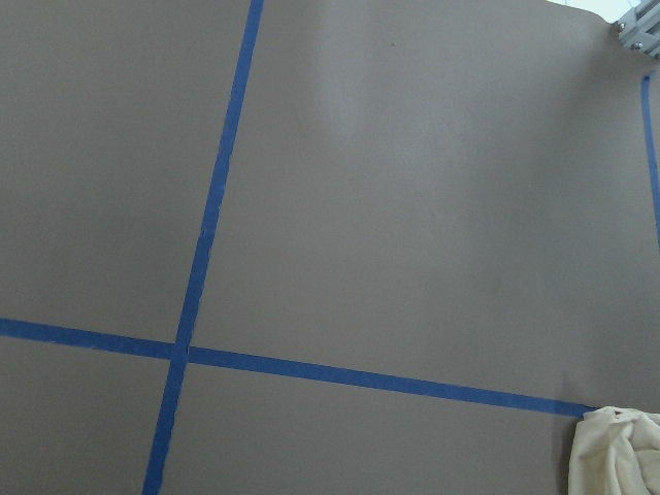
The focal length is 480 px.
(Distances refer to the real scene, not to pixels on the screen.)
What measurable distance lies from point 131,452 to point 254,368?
8.3 cm

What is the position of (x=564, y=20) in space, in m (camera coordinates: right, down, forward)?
(0.239, -0.235, 0.488)

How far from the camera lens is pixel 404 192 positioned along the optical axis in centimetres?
37.5

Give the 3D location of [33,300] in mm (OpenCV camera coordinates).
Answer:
(-175, 30, 282)

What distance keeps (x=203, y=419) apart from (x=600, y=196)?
0.380 metres

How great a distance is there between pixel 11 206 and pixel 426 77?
0.328 meters

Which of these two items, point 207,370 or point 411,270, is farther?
point 411,270

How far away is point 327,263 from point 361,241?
32mm

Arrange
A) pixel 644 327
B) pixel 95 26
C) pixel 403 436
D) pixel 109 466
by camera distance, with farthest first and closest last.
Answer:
1. pixel 644 327
2. pixel 95 26
3. pixel 403 436
4. pixel 109 466

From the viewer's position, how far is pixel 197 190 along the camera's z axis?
1.082ft

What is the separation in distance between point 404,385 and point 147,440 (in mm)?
166

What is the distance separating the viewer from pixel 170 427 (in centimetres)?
28.3

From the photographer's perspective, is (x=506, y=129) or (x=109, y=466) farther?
(x=506, y=129)

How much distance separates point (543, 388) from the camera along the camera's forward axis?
35.9cm

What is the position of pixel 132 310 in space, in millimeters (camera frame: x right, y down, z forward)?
(-122, 37, 296)

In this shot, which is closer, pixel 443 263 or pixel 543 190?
pixel 443 263

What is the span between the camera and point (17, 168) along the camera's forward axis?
0.988 feet

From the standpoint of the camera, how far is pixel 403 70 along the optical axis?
1.346 ft

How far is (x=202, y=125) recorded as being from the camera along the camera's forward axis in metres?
0.345

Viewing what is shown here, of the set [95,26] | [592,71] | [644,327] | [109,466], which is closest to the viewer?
[109,466]

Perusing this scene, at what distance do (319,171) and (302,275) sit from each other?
8.2 centimetres

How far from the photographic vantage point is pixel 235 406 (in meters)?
0.296

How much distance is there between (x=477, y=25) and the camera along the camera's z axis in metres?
0.451
